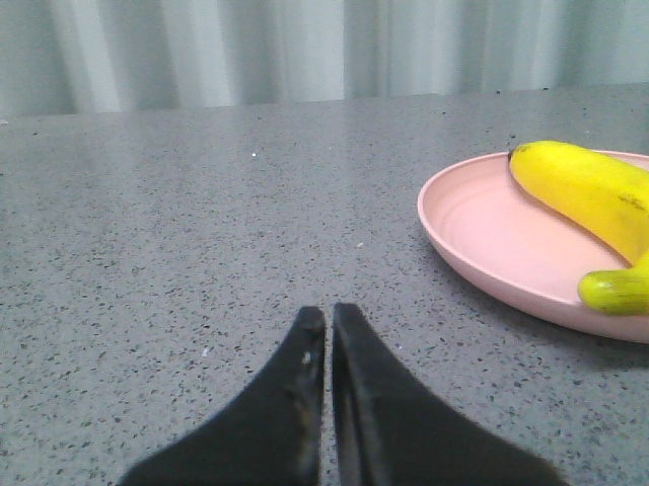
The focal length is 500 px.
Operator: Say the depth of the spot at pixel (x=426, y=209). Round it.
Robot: 30 cm.
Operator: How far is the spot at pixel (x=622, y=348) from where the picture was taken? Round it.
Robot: 22 cm or so.
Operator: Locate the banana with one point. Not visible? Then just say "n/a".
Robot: (x=593, y=198)
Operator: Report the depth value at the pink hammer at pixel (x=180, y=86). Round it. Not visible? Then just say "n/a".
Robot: n/a
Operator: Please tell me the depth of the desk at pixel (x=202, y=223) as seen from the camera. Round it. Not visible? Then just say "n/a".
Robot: Around 35 cm.
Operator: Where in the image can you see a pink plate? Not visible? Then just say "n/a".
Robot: (x=488, y=238)
